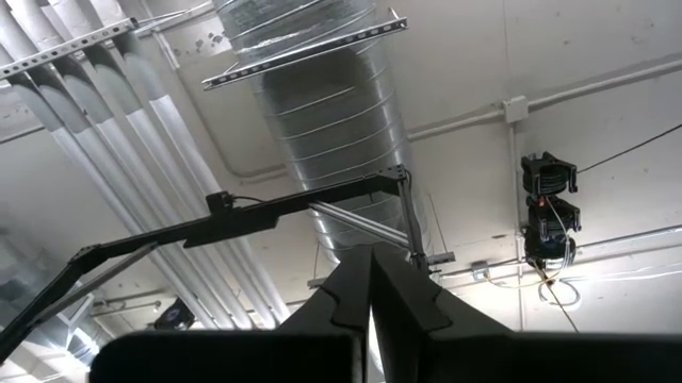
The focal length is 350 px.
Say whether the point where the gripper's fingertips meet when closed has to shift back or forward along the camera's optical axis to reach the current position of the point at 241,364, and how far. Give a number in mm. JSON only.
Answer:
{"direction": "back", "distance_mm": 74}

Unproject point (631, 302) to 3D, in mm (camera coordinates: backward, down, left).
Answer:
(-2910, 921, -2455)

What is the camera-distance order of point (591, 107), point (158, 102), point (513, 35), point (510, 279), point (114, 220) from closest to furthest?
point (158, 102) → point (513, 35) → point (591, 107) → point (114, 220) → point (510, 279)

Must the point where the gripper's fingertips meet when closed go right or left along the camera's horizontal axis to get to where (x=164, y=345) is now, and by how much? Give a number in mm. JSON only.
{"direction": "left", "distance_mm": 28}

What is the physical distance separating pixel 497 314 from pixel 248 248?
2.291 meters

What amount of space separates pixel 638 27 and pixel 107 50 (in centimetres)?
252.6

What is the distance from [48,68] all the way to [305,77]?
102.8 centimetres

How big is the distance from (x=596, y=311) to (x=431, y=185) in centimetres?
206.5

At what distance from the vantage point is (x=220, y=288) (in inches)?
77.52

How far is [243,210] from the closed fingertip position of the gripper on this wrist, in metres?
0.728

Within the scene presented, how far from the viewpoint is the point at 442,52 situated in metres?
1.837

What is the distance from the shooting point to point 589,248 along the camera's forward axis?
2600 mm

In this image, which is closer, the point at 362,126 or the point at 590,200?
the point at 362,126

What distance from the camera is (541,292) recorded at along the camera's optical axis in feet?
9.272

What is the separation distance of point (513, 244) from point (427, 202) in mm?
779

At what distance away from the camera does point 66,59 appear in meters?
1.361

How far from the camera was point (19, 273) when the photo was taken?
2.335m

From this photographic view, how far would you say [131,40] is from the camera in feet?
4.389

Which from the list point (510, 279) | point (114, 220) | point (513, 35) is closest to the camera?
point (513, 35)

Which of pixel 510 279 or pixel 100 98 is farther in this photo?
pixel 510 279

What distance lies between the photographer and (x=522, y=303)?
9.535 ft

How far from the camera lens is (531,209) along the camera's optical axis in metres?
2.276

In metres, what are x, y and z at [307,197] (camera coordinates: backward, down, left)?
(-0.792, 0.006, 0.082)

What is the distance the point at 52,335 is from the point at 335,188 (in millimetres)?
2676

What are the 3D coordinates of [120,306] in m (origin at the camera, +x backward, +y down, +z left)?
(-2.652, 0.871, 1.725)

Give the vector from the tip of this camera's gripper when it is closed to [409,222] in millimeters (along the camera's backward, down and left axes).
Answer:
(-493, 30, -105)
